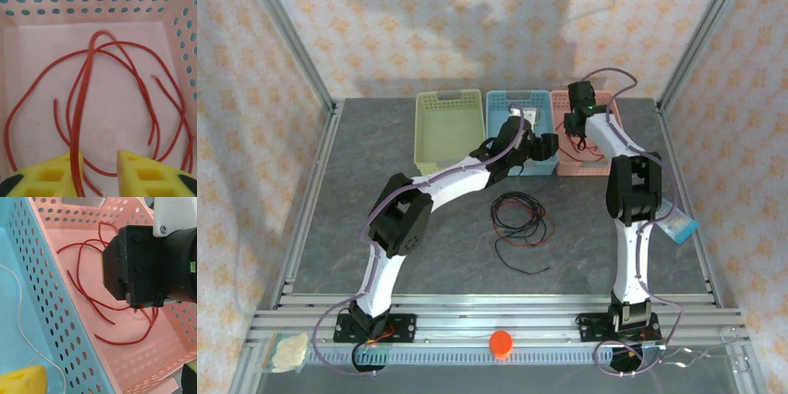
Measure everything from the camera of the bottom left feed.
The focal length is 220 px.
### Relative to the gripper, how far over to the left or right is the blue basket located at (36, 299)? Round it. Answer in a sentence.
The lateral offset of the blue basket located at (36, 299) from the gripper fingertips is 9 cm to the left.

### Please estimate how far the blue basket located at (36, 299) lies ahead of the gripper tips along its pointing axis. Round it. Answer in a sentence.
The forward offset of the blue basket located at (36, 299) from the gripper's fingertips along the gripper's pointing direction is 16 cm.

